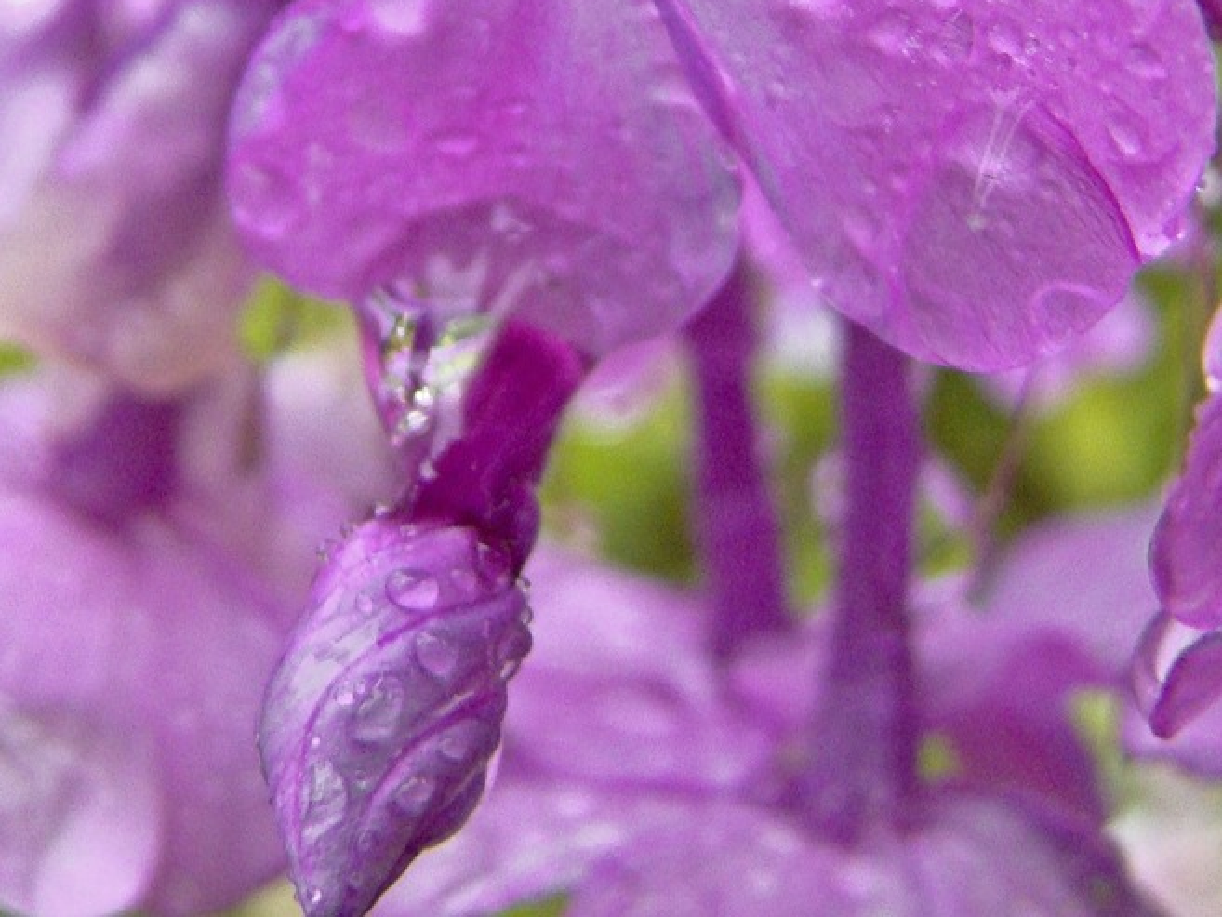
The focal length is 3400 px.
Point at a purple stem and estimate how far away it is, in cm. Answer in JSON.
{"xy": [869, 603], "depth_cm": 8.9}
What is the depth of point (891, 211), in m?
0.07
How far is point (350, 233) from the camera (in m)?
0.07
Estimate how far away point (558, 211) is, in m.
0.07
